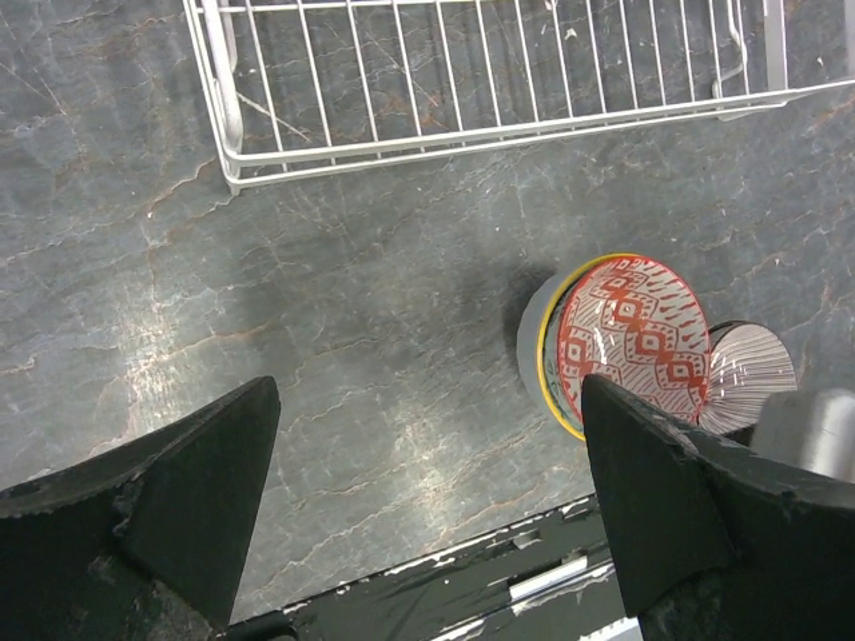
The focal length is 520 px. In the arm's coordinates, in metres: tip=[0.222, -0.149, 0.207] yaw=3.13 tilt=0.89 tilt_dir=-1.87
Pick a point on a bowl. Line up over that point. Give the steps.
Bowl: pixel (633, 323)
Going straight down, the gripper lands at: (327, 339)
Error right in the picture ~ 0.201 m
Error up in the picture ~ 0.007 m
Picture right, in the arm's axes = (cos(yaw), sin(yaw)) = (cos(3.13), sin(3.13)) = (-1.000, 0.012)
Picture up, in the arm's axes = (-sin(yaw), cos(yaw)) = (-0.012, -1.000)
Move = error right * picture right + error up * picture up = 0.201 * (-1.000, 0.012) + 0.007 * (-0.012, -1.000) = (-0.201, -0.005) m
New position = tip + move = (0.222, -0.149) + (-0.201, -0.005) = (0.021, -0.154) m
Length of the move = sqrt((-0.201)**2 + (-0.005)**2) = 0.201 m
Already lined up (within 0.02 m)? 0.201 >= 0.02, so no
